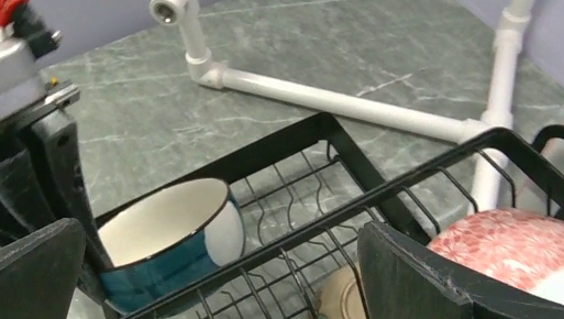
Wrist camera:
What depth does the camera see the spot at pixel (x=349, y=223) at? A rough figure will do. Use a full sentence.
Along the camera's viewing axis, the spot at pixel (x=349, y=223) is 518 millimetres out.
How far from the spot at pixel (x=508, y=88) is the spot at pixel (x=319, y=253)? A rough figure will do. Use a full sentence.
As the crow flies, the spot at pixel (x=319, y=253) to the spot at pixel (x=508, y=88) is 302 millimetres.
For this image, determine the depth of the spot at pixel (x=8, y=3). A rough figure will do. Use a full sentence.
The scene depth at the spot at pixel (x=8, y=3) is 185 millimetres.
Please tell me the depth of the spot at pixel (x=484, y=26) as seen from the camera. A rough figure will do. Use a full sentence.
The scene depth at the spot at pixel (x=484, y=26) is 688 millimetres.
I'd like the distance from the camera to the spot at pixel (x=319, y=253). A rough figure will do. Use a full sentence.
The spot at pixel (x=319, y=253) has a depth from the camera of 500 millimetres.
